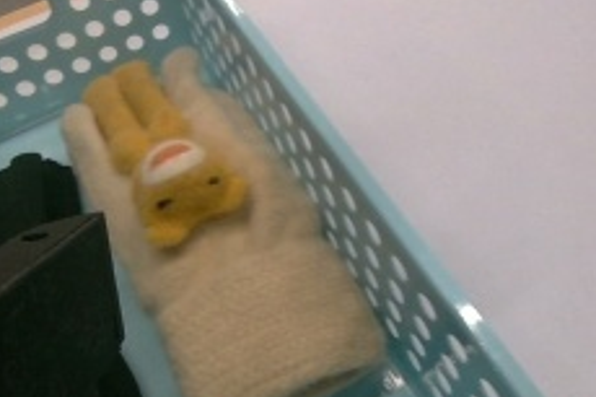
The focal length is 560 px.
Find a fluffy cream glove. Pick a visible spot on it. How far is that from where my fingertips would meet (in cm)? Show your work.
Where the fingertips would meet: at (408, 281), depth ≈ 11.2 cm
Fluffy cream glove: at (252, 299), depth ≈ 19.3 cm
Forward = object depth − fingertip depth = 19.3 − 11.2 = 8.1 cm
Right of the fingertips ≈ -4.6 cm
Down from the fingertips ≈ 1.1 cm
Straight-line distance = √(forward² + right² + down²) = √(8.1² + (-4.6)² + 1.1²) = 9.4 cm
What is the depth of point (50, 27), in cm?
27.3
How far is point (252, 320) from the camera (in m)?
0.190
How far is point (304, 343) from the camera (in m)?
0.188
